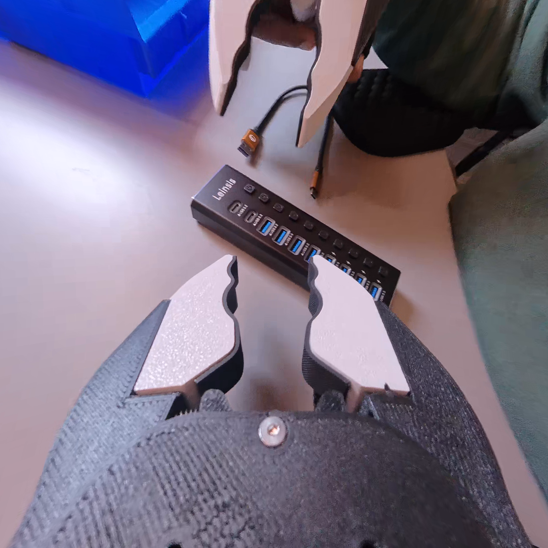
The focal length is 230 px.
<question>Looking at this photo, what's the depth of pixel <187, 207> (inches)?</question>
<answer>7.6 in</answer>
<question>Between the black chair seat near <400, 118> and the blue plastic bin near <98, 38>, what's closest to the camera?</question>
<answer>the blue plastic bin</answer>
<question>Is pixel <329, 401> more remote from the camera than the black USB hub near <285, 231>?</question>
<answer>no</answer>
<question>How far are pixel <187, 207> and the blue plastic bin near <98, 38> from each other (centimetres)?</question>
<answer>14.8 cm</answer>
